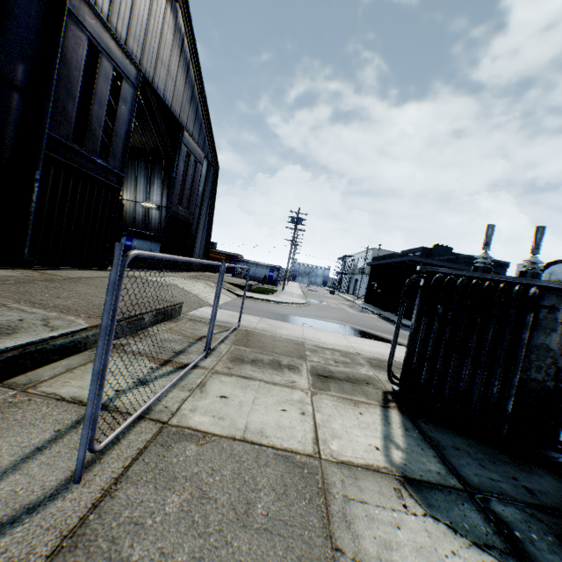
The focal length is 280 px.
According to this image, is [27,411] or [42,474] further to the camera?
[27,411]

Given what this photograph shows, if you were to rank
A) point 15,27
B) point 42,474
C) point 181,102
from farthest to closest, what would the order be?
point 181,102, point 15,27, point 42,474

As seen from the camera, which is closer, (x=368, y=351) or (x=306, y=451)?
(x=306, y=451)

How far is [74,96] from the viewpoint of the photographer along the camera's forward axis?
11000 mm

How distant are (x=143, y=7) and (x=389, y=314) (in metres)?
29.1

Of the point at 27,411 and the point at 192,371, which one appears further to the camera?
the point at 192,371

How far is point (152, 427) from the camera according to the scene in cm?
356

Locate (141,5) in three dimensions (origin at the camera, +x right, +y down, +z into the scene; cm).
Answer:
(-688, -1360, 1388)

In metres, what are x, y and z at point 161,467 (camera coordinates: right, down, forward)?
(-1.25, 1.95, 2.94)

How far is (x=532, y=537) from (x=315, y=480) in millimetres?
2330

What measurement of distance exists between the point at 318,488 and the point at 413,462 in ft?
5.52

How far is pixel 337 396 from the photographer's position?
5668 millimetres

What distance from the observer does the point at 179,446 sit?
3.31m

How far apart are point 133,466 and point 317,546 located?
1.92 metres

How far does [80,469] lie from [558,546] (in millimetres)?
4857

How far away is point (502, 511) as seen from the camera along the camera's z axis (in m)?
3.29

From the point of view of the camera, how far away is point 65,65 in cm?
1039

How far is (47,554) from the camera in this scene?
196 cm

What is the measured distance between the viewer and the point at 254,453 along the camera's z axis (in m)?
3.45

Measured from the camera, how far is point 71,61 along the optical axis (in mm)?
10602

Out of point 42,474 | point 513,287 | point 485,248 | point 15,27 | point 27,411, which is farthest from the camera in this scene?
point 15,27

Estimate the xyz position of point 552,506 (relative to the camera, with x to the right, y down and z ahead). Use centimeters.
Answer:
(345, 286, 357)

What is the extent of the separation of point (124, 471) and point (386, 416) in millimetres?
4296
